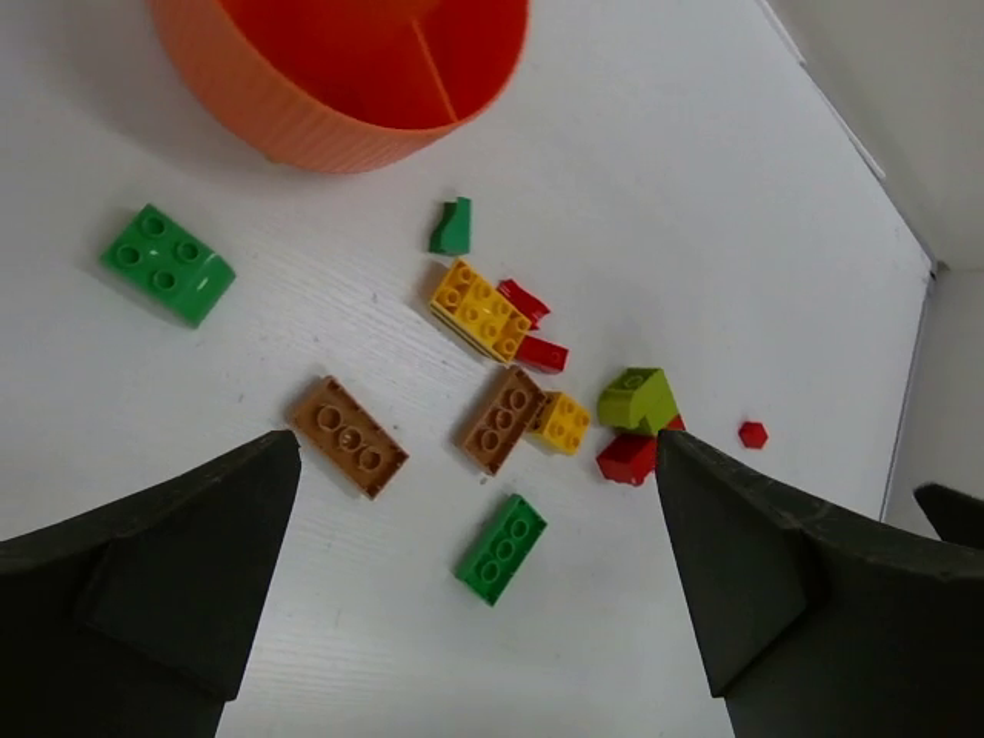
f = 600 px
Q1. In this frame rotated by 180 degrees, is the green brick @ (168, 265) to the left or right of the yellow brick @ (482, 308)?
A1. Right

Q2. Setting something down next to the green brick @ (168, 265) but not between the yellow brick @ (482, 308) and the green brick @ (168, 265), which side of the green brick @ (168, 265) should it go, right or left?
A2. Left

